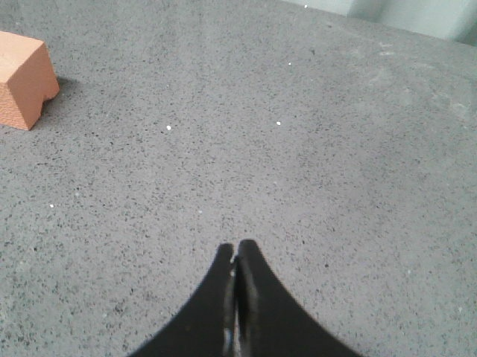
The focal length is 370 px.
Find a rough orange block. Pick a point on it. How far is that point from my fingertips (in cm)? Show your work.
Where the fingertips would meet: at (245, 270), depth ≈ 11.7 cm
Rough orange block: at (28, 83), depth ≈ 33.7 cm
Forward = object depth − fingertip depth = 33.7 − 11.7 = 22.0 cm
Right of the fingertips ≈ -19.2 cm
Down from the fingertips ≈ -11.1 cm
Straight-line distance = √(forward² + right² + down²) = √(22.0² + (-19.2)² + (-11.1)²) = 31.2 cm
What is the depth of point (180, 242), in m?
0.31
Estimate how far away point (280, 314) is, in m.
0.07
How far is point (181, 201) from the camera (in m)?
0.34
